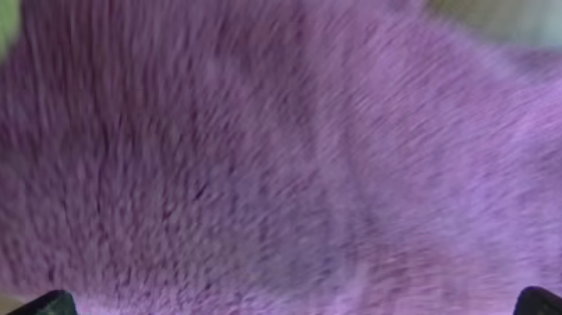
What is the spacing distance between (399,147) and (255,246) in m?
0.052

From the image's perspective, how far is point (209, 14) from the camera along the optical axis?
111mm

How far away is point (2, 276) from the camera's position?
0.107 m

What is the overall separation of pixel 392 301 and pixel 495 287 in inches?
1.47

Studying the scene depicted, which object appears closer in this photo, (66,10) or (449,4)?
(66,10)

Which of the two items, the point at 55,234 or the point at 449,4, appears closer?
the point at 55,234

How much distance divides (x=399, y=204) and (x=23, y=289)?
101 millimetres

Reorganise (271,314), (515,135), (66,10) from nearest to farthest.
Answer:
(66,10), (271,314), (515,135)

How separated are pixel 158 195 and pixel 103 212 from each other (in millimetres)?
13

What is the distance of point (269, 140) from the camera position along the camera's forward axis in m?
0.116

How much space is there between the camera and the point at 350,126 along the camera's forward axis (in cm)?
12.6

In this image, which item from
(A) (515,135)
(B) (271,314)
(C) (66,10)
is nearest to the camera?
(C) (66,10)

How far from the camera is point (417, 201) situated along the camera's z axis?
0.136 meters

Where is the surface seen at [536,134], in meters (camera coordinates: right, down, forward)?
(0.089, -0.008, 0.156)

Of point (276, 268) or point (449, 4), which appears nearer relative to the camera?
point (276, 268)

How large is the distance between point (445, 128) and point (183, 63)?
83 mm

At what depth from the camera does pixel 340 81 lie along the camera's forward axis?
124 millimetres

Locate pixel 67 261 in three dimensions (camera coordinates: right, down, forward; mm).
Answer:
(-51, 25, 109)

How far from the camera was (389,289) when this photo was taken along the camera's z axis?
130 mm

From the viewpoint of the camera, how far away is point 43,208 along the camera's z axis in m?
0.105

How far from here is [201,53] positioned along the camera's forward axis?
10.9cm

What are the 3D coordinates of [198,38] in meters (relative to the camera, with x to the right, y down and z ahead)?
(-0.020, -0.029, 0.109)
